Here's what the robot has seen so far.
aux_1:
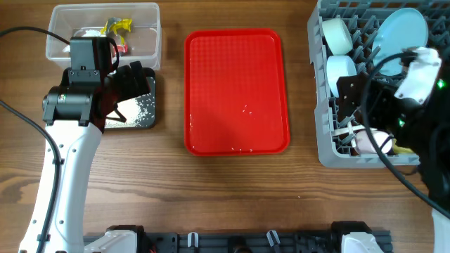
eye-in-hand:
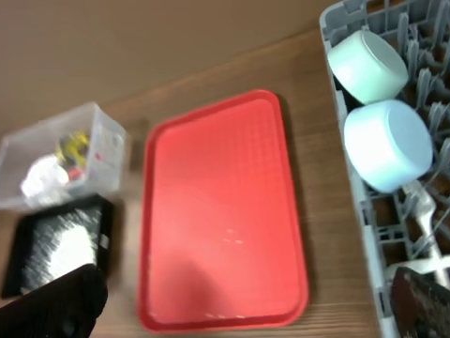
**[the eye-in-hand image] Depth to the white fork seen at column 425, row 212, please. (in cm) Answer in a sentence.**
The white fork seen at column 425, row 212 is at a depth of 35.5 centimeters.

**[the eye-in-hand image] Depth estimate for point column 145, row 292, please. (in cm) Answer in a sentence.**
Point column 145, row 292 appears at a camera distance of 54.4 centimeters.

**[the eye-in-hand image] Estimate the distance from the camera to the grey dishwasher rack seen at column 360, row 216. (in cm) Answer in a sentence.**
The grey dishwasher rack seen at column 360, row 216 sits 34.9 centimeters from the camera.

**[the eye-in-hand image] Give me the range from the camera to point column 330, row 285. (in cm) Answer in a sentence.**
The distance from the camera to point column 330, row 285 is 41.8 centimeters.

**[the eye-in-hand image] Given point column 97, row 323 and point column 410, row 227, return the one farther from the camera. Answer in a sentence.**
Of the pair point column 97, row 323 and point column 410, row 227, the one farther out is point column 97, row 323.

